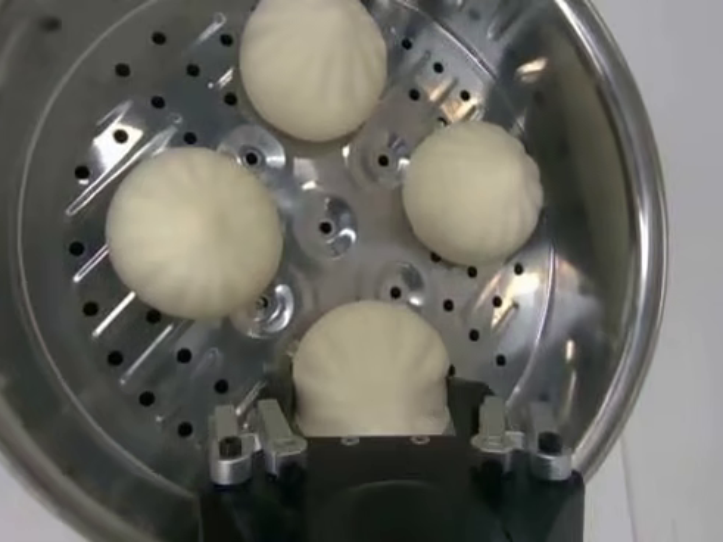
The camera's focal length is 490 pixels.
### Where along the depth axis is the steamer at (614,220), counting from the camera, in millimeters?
237 mm

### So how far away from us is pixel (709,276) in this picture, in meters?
0.380 m

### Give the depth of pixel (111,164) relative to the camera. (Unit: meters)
0.227 m

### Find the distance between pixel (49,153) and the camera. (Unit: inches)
8.6 in

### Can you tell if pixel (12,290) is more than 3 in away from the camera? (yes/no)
Yes

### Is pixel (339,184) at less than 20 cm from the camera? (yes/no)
No

